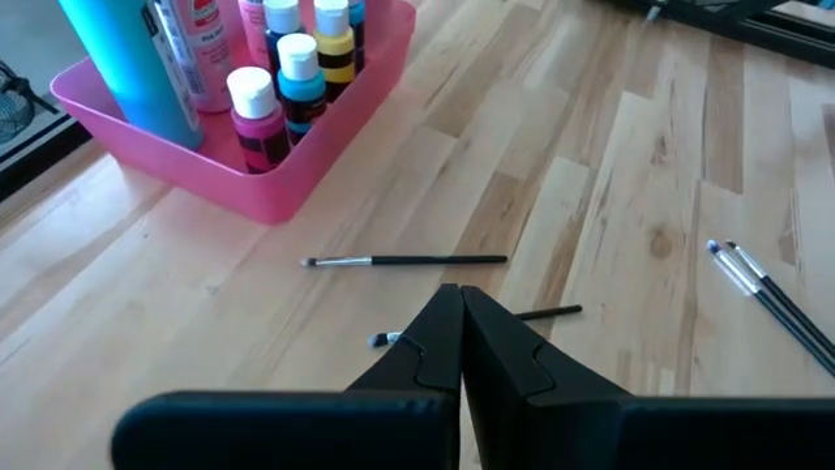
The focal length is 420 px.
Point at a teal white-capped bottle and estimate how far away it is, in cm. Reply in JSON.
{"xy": [118, 25], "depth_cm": 25.7}
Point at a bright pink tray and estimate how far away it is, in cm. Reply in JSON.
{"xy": [265, 196], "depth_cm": 28.7}
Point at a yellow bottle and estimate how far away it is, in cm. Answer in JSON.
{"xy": [334, 33], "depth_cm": 33.8}
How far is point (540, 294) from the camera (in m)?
0.32
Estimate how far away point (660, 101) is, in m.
0.47
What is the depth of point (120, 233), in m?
0.31
